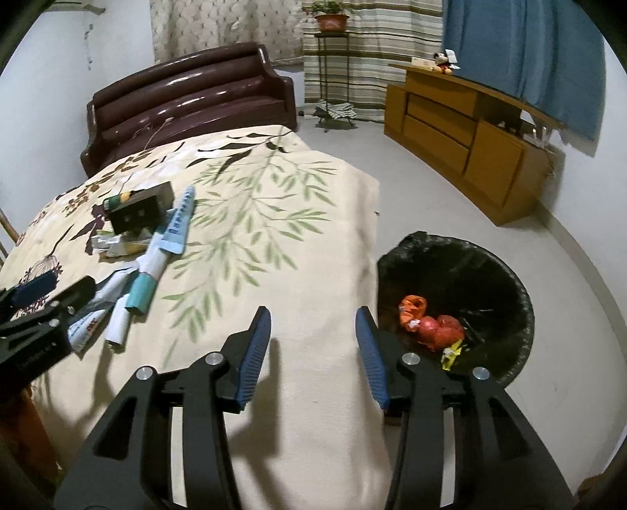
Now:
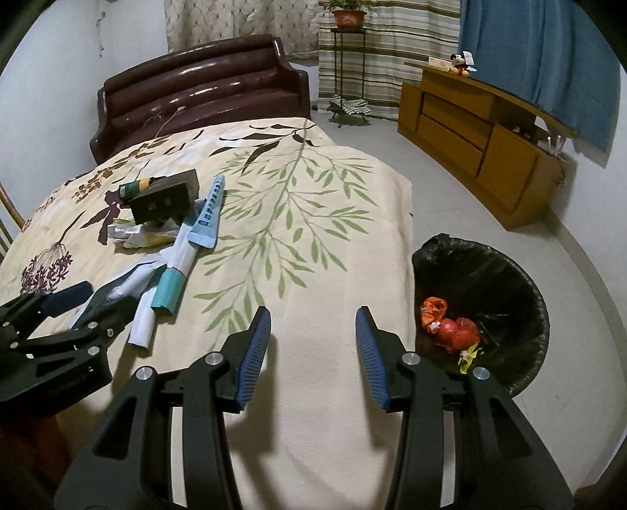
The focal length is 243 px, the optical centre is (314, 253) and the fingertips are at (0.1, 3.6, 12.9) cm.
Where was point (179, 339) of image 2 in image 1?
[149, 335]
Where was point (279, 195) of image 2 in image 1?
[243, 202]
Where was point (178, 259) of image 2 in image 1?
[149, 264]
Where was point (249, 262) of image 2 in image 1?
[211, 265]
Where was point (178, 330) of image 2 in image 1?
[148, 328]
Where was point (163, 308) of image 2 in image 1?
[135, 309]
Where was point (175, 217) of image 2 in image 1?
[150, 226]
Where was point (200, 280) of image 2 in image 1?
[169, 283]
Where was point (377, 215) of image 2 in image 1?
[335, 216]
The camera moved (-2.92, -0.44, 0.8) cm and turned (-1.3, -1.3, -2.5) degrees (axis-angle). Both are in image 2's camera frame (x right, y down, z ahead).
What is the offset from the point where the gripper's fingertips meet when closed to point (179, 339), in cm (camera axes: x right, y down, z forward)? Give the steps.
In image 1: (149, 335)
Lens distortion: too large to triangulate
Estimated depth ≈ 12.7 cm
Right of the camera ≈ -8.4 cm
Down from the camera ≈ 5.4 cm
Offset = (right, down, depth) - fingertips = (-8.4, 5.4, 12.7) - (0.1, 3.6, 12.9) = (-8.5, 1.8, -0.2) cm
Between the fingers? no
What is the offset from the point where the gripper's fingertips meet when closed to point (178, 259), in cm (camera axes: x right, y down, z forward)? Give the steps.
In image 1: (149, 264)
Lens distortion: too large to triangulate
Estimated depth ≈ 15.5 cm
Right of the camera ≈ -9.8 cm
Down from the camera ≈ 0.4 cm
Offset = (right, down, depth) - fingertips = (-9.8, 0.4, 15.5) - (0.1, 3.6, 12.9) = (-9.9, -3.2, 2.6) cm
Between the fingers? no
